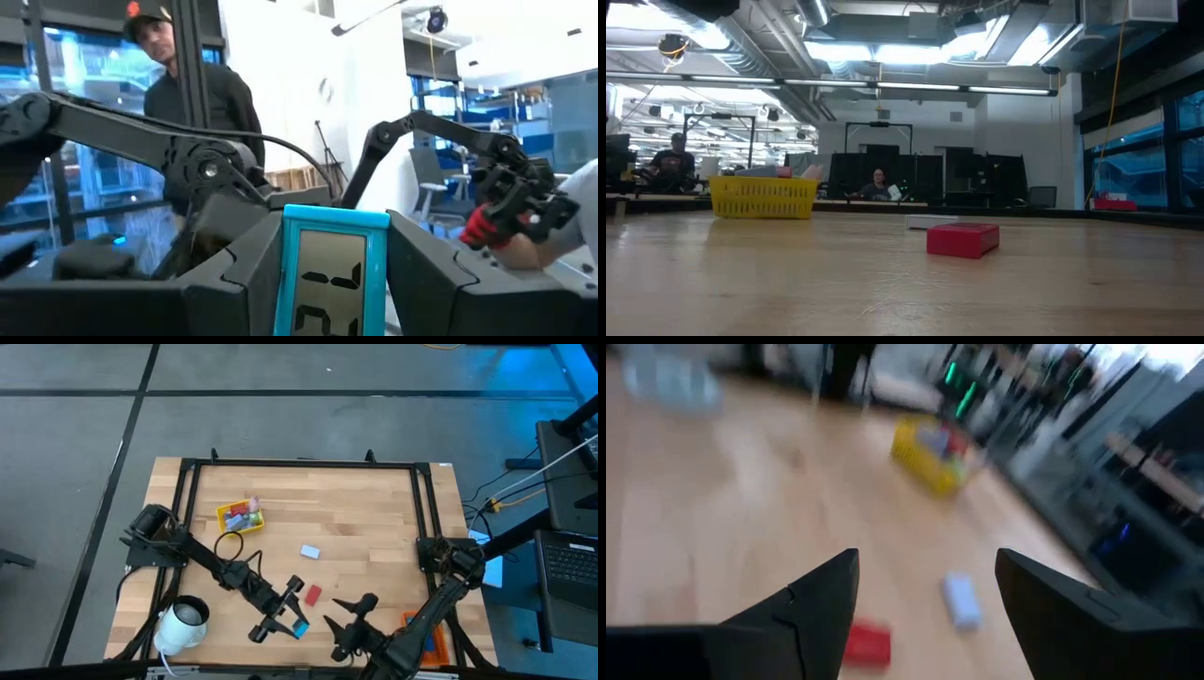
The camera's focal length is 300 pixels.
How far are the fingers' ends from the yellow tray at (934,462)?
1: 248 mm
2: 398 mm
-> 2
